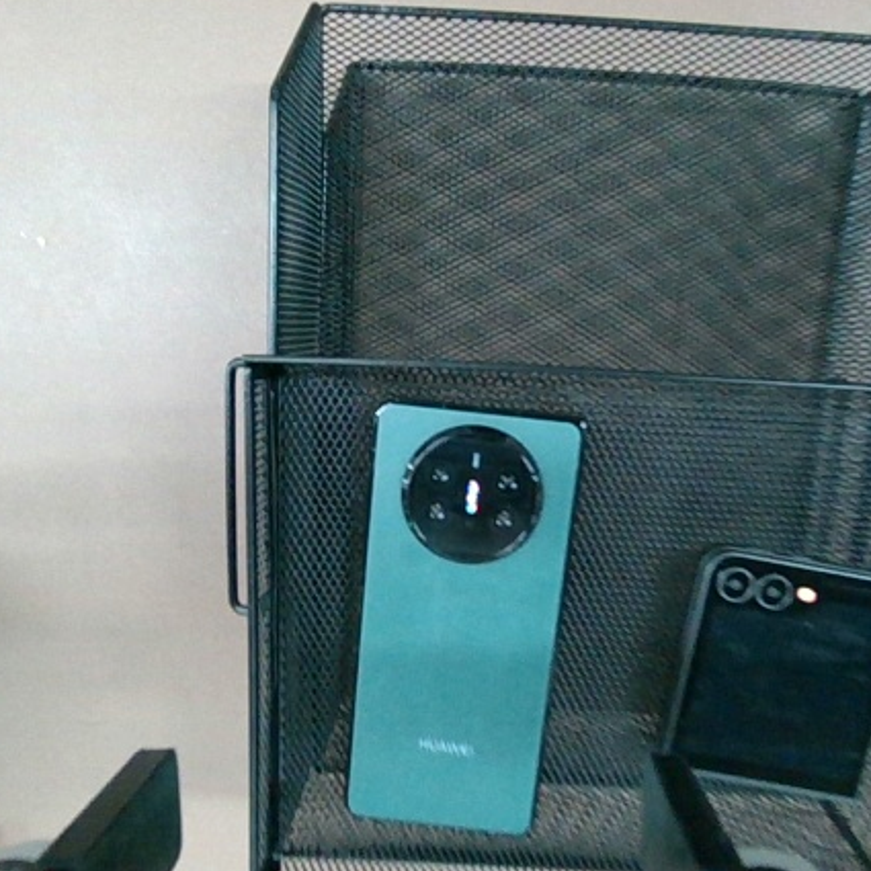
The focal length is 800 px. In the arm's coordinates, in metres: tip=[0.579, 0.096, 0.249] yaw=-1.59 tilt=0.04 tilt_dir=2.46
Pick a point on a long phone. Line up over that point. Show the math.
Long phone: pixel (466, 617)
Where the gripper would land: (443, 612)
Error right in the picture ≈ 0.008 m
Error up in the picture ≈ -0.002 m
Picture right, in the arm's axes = (cos(yaw), sin(yaw)) = (cos(-1.59), sin(-1.59)) = (-0.019, -1.000)
Picture up, in the arm's axes = (-sin(yaw), cos(yaw)) = (1.000, -0.019)
Move = error right * picture right + error up * picture up = 0.008 * (-0.019, -1.000) + (-0.002) * (1.000, -0.019) = (-0.002, -0.008) m
Target = tip + move = (0.579, 0.096) + (-0.002, -0.008) = (0.577, 0.088) m
Distance to move = sqrt((-0.002)^2 + (-0.008)^2) = 0.008 m
Lined up before moving (within 0.02 m)? 0.008 < 0.02, so yes
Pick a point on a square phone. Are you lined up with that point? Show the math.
Square phone: pixel (785, 671)
Where the gripper would land: (443, 612)
Error right in the picture ≈ 0.118 m
Error up in the picture ≈ -0.023 m
Picture right, in the arm's axes = (cos(yaw), sin(yaw)) = (cos(-1.59), sin(-1.59)) = (-0.019, -1.000)
Picture up, in the arm's axes = (-sin(yaw), cos(yaw)) = (1.000, -0.019)
Move = error right * picture right + error up * picture up = 0.118 * (-0.019, -1.000) + (-0.023) * (1.000, -0.019) = (-0.025, -0.118) m
Target = tip + move = (0.579, 0.096) + (-0.025, -0.118) = (0.554, -0.022) m
Distance to move = sqrt((-0.025)^2 + (-0.118)^2) = 0.121 m
Lined up (within 0.02 m)? 0.121 >= 0.02, so no
